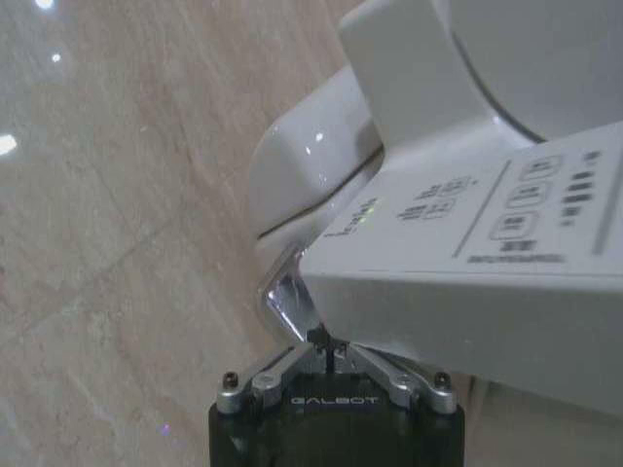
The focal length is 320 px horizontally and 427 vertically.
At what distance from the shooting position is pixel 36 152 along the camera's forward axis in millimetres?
333

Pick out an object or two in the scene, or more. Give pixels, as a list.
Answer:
- control panel (486, 263)
- chrome flush lever (288, 298)

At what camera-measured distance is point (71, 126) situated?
1.132 feet

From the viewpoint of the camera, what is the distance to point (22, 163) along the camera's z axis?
32.9 cm
